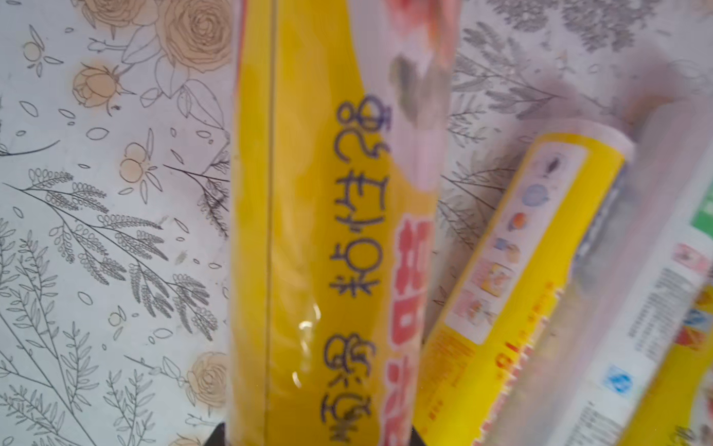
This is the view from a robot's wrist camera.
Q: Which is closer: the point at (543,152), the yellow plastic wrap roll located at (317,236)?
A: the yellow plastic wrap roll located at (317,236)
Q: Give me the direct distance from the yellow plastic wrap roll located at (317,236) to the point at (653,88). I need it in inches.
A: 8.8 inches
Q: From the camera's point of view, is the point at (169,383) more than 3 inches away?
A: yes
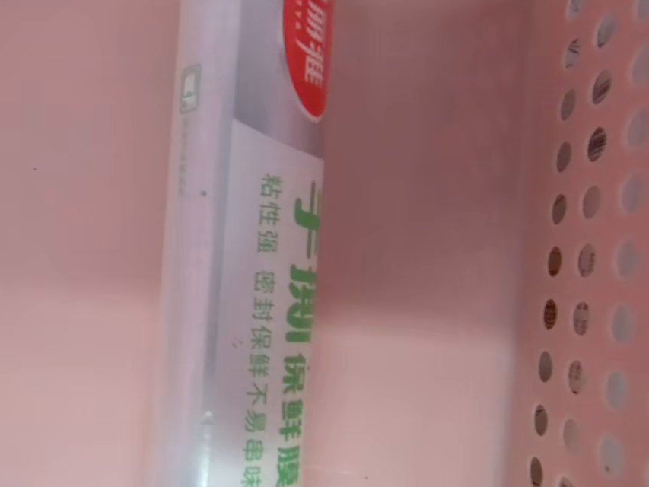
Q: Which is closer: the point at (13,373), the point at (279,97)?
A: the point at (279,97)
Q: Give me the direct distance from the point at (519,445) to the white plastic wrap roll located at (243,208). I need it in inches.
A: 4.7 inches
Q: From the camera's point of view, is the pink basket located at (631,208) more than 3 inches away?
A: yes
